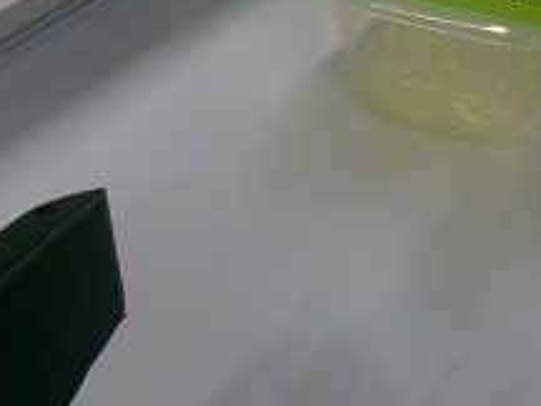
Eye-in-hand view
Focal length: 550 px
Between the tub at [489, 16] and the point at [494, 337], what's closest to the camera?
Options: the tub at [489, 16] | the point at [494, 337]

the tub at [489, 16]

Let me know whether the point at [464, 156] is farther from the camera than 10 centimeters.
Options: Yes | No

Yes

